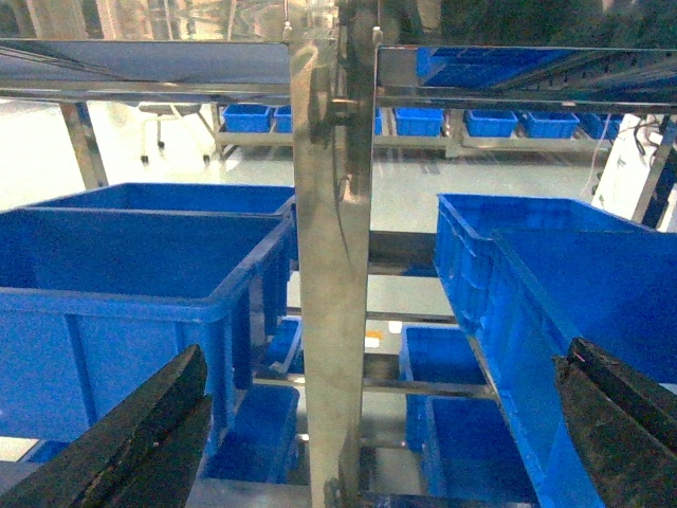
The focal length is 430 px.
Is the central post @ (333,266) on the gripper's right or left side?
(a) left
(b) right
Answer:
(a)
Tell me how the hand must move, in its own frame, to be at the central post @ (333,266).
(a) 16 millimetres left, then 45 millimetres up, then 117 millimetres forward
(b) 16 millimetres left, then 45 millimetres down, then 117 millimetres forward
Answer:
(b)
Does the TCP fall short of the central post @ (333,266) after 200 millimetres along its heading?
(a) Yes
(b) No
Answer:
(b)
